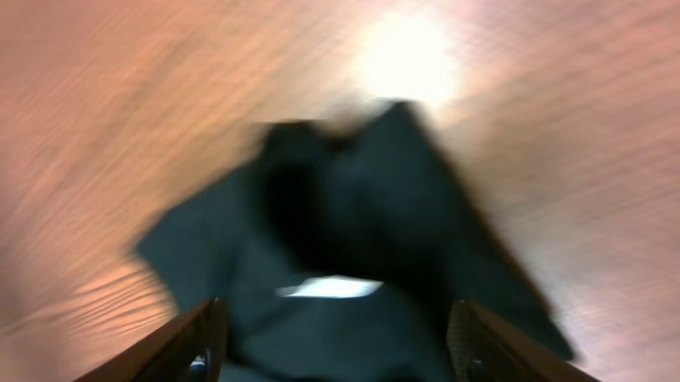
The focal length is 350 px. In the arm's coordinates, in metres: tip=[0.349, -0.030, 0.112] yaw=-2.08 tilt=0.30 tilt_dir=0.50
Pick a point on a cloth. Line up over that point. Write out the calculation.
Cloth: pixel (347, 206)
Spot straight below the gripper: (385, 206)
Offset right in the image ≈ -0.020 m
Offset up in the image ≈ -0.001 m
Image right, in the arm's axes = (cos(yaw), sin(yaw)) = (cos(-2.08), sin(-2.08)) = (-0.487, -0.873)
Image up, in the arm's axes = (-sin(yaw), cos(yaw)) = (0.873, -0.487)
Move = offset right × image right + offset up × image up = -0.020 × (-0.487, -0.873) + (-0.001) × (0.873, -0.487) = (0.009, 0.018) m
New position = tip + move = (0.349, -0.030) + (0.009, 0.018) = (0.358, -0.012) m
Length of the move = √(0.009² + 0.018²) = 0.02012 m
Lined up before moving (within 0.02 m)? 0.02012 ≥ 0.02, so no
